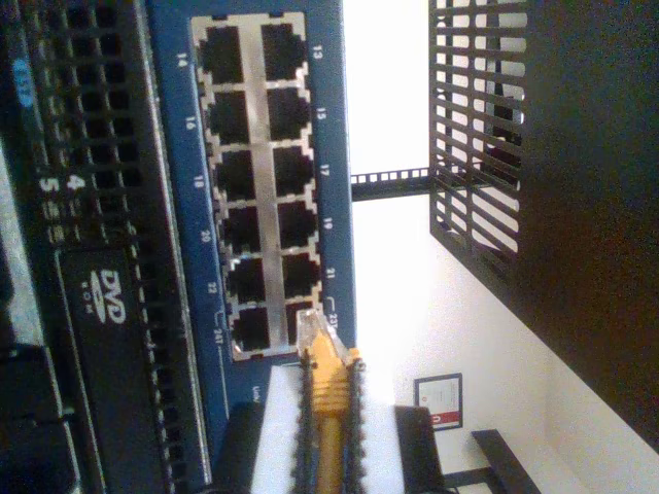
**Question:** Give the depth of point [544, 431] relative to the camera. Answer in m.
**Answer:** 3.53

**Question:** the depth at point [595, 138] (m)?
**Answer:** 0.32

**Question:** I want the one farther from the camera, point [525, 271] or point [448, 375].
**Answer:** point [448, 375]

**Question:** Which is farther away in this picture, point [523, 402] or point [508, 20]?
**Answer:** point [523, 402]

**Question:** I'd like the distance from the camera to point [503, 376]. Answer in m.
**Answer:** 3.33

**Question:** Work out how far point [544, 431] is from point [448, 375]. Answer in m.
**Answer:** 0.72

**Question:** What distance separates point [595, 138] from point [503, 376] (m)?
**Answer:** 3.20

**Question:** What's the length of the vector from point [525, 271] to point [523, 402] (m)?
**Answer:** 3.27

